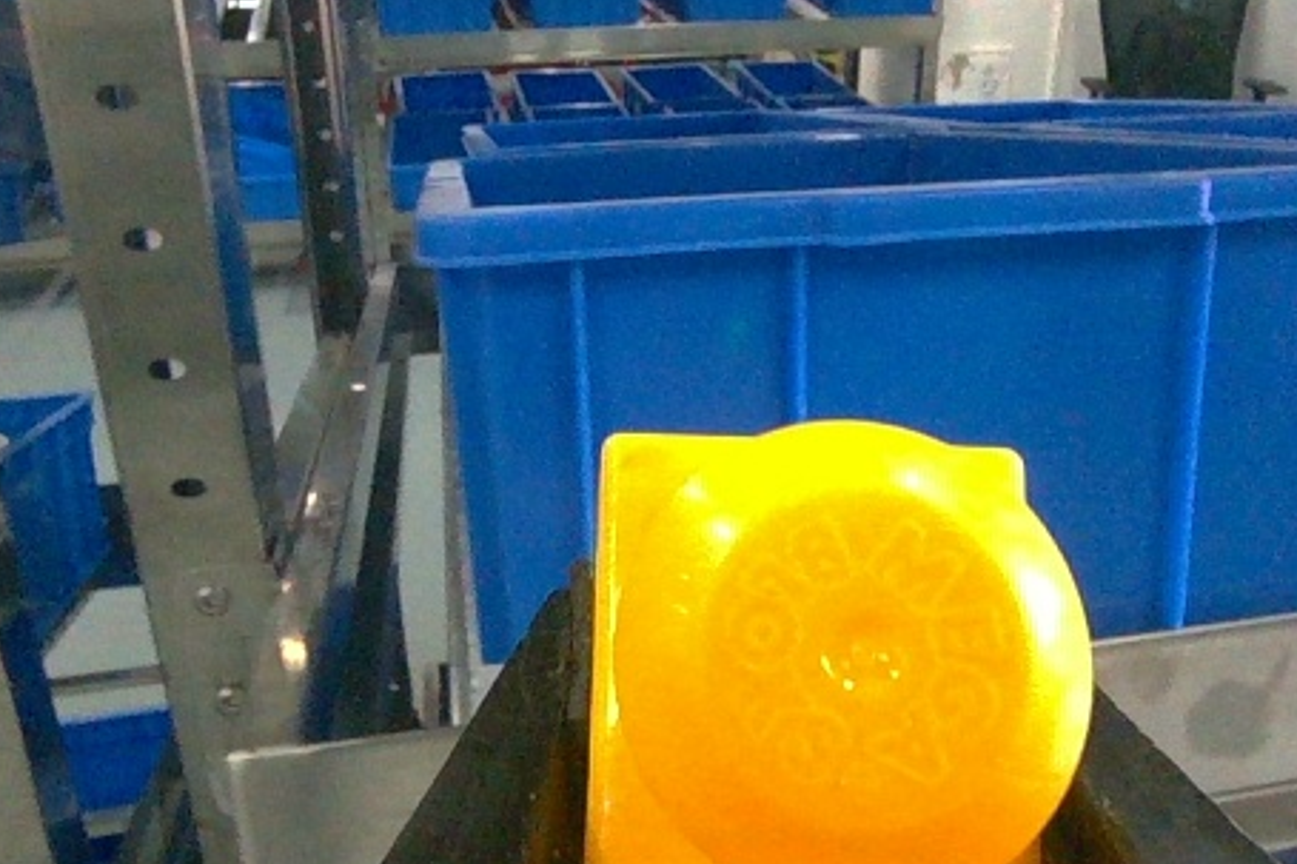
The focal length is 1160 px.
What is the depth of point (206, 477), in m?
0.43
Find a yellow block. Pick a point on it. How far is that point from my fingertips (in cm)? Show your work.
Where the fingertips would meet: at (763, 633), depth: about 10.0 cm
Yellow block: at (845, 677), depth: about 6.5 cm
Ahead = object depth - fingertip depth = 6.5 - 10.0 = -3.5 cm
Right of the fingertips: about 0.2 cm
Down from the fingertips: about -0.5 cm
Total distance = sqrt(ahead^2 + right^2 + down^2) = sqrt((-3.5)^2 + 0.2^2 + (-0.5)^2) = 3.5 cm
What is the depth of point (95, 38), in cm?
36.6
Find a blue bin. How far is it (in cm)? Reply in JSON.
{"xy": [1098, 306], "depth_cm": 36.7}
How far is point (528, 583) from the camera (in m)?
0.36
